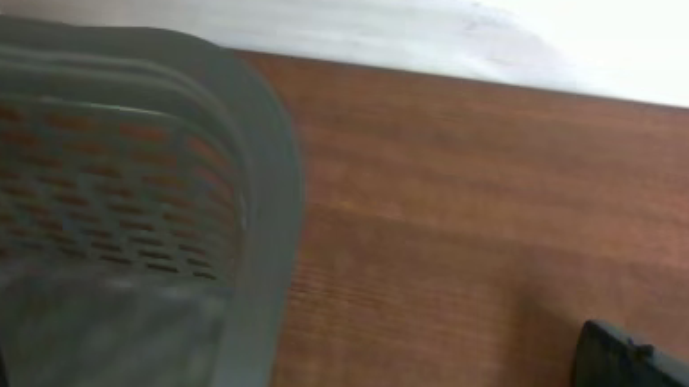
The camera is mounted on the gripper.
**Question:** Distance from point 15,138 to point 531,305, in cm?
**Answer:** 37.6 cm

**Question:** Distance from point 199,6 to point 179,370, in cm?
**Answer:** 31.8 cm

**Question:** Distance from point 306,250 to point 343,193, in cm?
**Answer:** 5.9 cm

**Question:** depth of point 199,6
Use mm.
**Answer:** 517 mm

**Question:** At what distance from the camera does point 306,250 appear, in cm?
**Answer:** 47.9 cm

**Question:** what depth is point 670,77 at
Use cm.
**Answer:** 50.3 cm

